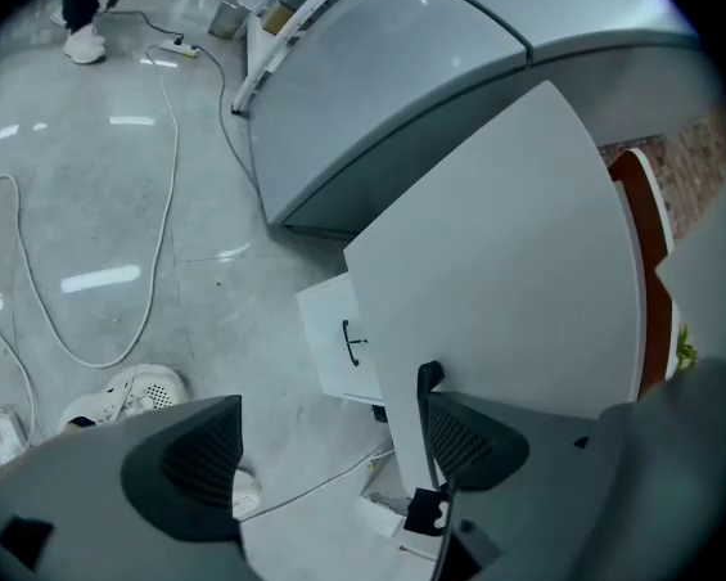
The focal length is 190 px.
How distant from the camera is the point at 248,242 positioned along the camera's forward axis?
19.33 inches

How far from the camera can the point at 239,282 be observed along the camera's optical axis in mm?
447

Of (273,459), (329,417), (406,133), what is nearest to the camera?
(406,133)

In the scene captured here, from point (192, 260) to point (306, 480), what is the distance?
694 millimetres

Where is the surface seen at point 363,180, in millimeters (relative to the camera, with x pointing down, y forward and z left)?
(-275, 453, -3)

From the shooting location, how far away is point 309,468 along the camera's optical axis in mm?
438

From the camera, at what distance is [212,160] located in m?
0.428

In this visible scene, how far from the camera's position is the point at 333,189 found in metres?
0.459

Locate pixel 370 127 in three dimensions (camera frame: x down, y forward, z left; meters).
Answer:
(-0.290, 0.292, -0.019)

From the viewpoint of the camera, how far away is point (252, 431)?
0.366m

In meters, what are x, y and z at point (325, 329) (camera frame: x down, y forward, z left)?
(0.109, 0.522, 0.103)

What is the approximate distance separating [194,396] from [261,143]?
0.711 metres

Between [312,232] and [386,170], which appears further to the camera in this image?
[312,232]

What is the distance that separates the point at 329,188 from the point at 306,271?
287 millimetres

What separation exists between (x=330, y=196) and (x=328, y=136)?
0.523 ft

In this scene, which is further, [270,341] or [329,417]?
[329,417]

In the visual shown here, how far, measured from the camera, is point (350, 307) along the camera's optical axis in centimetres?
45.9

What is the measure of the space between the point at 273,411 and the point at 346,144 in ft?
2.112

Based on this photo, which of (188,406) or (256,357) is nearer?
(188,406)

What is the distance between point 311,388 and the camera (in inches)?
21.01

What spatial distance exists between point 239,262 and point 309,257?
0.244 metres

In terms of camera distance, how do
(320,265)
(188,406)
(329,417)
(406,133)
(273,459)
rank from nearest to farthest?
(188,406)
(406,133)
(273,459)
(329,417)
(320,265)

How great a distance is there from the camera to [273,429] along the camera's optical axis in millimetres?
407
